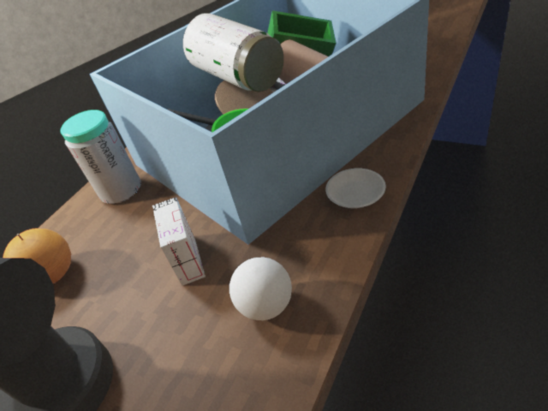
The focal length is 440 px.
Along the camera's viewing axis, the spot at pixel (150, 92) is 712 millimeters out.
The box @ (178, 241) has a depth from the camera of 495 millimeters.
Seen from the camera, of the spot at pixel (478, 283) and the jar @ (101, 156) the further one is the spot at pixel (478, 283).
The estimated distance from the box @ (178, 241) to the jar @ (101, 156) is 218 millimeters.
Relative to the camera, the bowl @ (355, 187) sits at a depth of 604 millimeters.
As the crow flies, the bowl @ (355, 187) to the spot at pixel (507, 215) is 1385 millimeters.
The camera sees the spot at pixel (507, 215) at a depth of 1729 millimeters.
The segment joining the spot at pixel (223, 118) and the spot at pixel (50, 78) has a length of 3672 millimeters.
